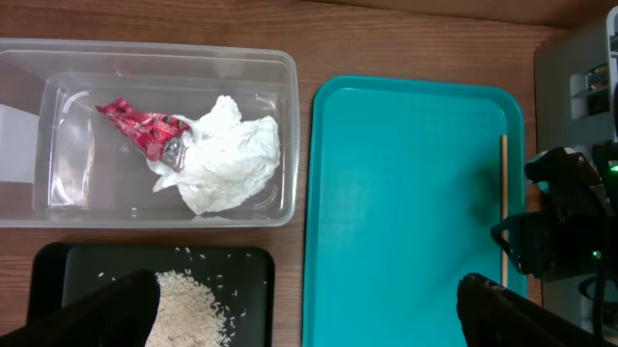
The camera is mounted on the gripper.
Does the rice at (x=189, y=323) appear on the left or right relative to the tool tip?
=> left
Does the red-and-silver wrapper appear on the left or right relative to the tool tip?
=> left
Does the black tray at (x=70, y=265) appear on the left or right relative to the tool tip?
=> left
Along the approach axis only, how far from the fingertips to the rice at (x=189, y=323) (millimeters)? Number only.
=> 195
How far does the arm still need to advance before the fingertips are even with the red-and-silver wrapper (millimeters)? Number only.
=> 273
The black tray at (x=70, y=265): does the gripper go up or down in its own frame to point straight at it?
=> down
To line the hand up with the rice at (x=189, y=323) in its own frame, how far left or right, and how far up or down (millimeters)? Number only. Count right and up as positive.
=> [-149, -264]
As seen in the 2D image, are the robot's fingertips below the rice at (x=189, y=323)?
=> no
